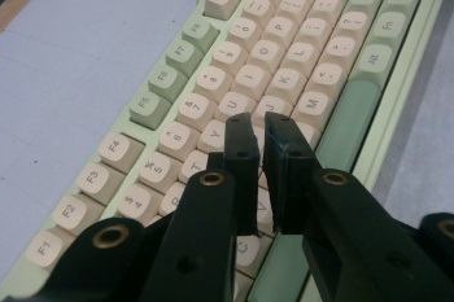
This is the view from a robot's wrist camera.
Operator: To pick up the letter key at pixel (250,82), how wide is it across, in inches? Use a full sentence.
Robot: The estimated width of the letter key at pixel (250,82) is 0.6 inches.
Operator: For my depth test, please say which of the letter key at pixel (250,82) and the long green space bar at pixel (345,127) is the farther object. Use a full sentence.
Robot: Of the letter key at pixel (250,82) and the long green space bar at pixel (345,127), the one farther from the camera is the letter key.
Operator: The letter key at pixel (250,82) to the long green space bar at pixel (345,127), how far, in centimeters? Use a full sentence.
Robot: The distance of the letter key at pixel (250,82) from the long green space bar at pixel (345,127) is about 5.5 centimeters.
